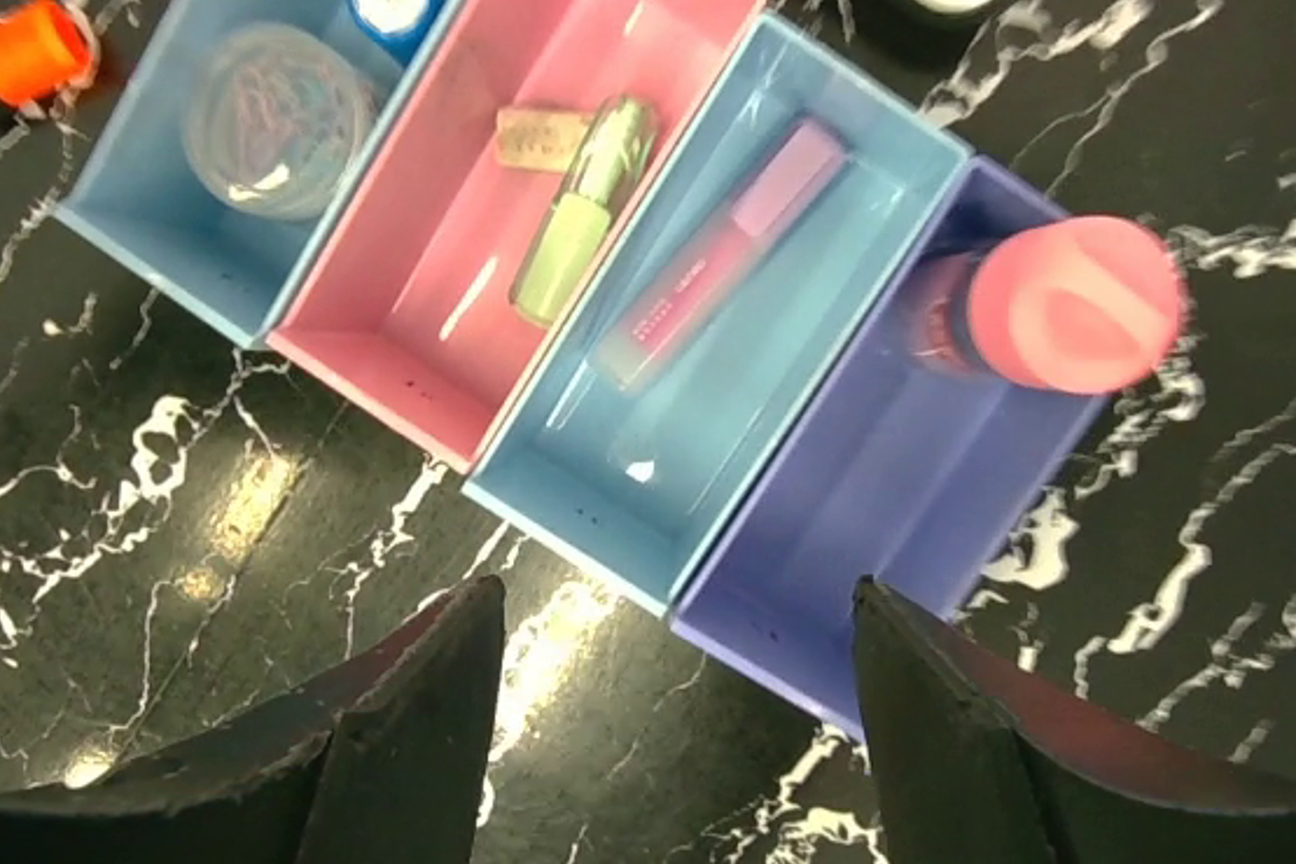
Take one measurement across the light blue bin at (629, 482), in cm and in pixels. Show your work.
Real size ~ 16.5 cm
Edge pixels: (562, 552), (870, 80)
Size in pixels = sqrt((870 - 562)**2 + (552 - 80)**2) = 564 px
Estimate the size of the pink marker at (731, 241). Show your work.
Real size ~ 11.5 cm
Edge pixels: (612, 376), (829, 133)
Size in pixels = sqrt((829 - 612)**2 + (376 - 133)**2) = 326 px
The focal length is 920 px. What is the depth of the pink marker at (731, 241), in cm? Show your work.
Distance = focal length * real size / size in pixels = 920 * 11.5 / 326 = 32.5 cm
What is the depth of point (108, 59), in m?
0.341
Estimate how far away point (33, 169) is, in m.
0.349
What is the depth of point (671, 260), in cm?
33.1
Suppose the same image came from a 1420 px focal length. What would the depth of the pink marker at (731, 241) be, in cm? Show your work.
Distance = focal length * real size / size in pixels = 1420 * 11.5 / 326 = 50.1 cm
